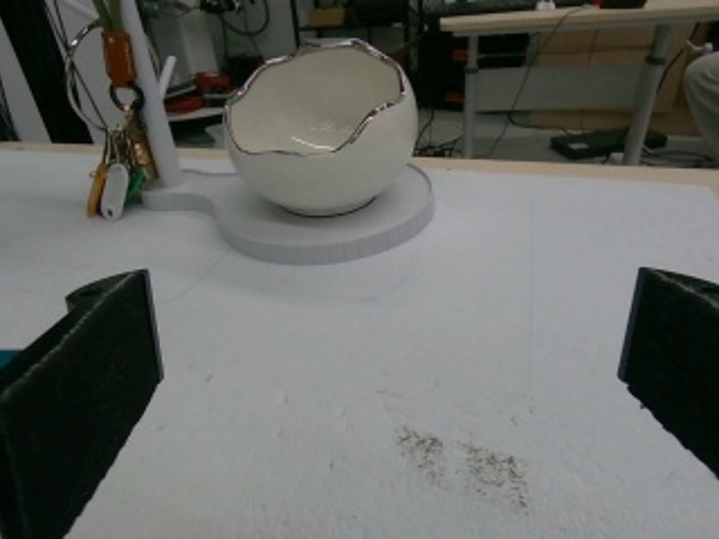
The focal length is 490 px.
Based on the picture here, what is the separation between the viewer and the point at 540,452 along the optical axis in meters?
0.20

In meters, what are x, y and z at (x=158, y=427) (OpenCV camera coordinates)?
(-0.090, 0.071, 0.214)

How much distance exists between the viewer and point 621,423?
20.5cm

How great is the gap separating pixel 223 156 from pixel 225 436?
16.72 inches

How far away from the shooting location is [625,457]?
7.57 inches

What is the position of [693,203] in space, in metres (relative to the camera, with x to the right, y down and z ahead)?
(0.239, -0.048, 0.360)

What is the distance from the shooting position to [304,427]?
8.31 inches

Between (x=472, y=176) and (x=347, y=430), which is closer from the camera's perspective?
(x=347, y=430)

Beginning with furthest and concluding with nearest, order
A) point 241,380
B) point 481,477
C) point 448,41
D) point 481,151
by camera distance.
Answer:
point 448,41 → point 481,151 → point 241,380 → point 481,477

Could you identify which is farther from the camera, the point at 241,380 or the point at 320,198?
the point at 320,198

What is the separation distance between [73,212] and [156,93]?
0.437 feet

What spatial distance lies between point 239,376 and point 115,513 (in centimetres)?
7.8

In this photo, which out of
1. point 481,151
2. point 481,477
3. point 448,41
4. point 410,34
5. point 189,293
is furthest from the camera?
point 410,34

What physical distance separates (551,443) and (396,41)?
2.97m

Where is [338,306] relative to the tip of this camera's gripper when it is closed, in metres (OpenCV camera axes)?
(-0.016, 0.015, 0.169)

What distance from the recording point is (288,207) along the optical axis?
1.104 feet

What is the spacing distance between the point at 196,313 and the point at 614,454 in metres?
0.22

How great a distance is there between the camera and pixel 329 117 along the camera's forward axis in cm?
38.6

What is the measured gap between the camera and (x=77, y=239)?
14.77 inches

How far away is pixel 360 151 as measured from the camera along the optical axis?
0.981 feet

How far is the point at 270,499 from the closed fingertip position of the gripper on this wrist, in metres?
0.11

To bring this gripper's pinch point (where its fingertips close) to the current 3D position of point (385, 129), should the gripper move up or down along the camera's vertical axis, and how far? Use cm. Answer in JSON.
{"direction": "up", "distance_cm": 9.3}

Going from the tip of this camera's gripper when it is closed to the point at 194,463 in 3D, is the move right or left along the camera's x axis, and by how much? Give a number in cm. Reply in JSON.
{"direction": "left", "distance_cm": 7.2}

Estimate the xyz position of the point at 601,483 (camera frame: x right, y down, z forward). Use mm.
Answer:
(89, 79, 183)

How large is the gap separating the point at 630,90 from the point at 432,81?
1.21 metres

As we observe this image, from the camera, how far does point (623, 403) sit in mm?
214

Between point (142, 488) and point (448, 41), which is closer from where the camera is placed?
point (142, 488)
